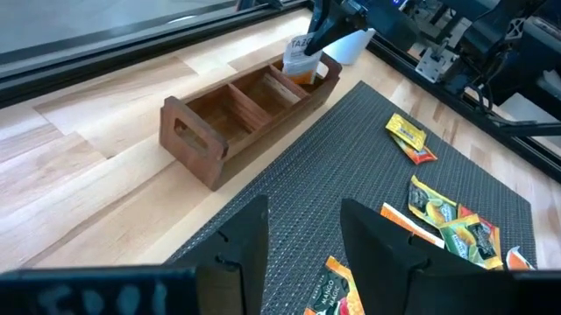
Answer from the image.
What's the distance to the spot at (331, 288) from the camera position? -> 259 mm from the camera.
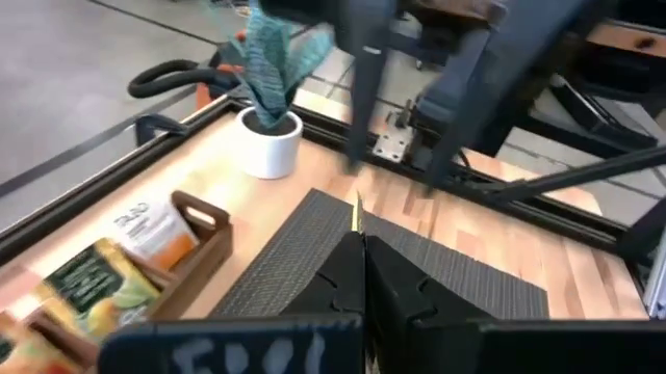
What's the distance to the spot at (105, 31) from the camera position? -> 2764 mm from the camera.
